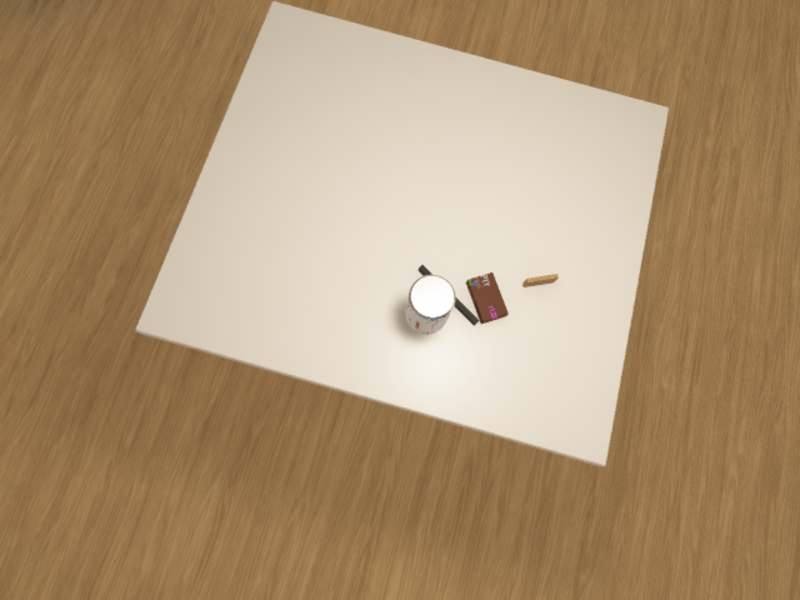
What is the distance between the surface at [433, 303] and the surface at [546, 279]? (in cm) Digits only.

23.0

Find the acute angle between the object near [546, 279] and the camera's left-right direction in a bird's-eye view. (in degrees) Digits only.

10

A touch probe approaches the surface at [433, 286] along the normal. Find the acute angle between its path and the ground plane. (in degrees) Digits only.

90

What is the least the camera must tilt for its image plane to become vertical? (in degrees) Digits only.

74

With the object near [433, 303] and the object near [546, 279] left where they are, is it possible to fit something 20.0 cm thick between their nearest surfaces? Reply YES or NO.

NO

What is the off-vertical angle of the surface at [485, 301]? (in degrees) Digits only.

90

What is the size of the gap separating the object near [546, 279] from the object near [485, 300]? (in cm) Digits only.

4.8

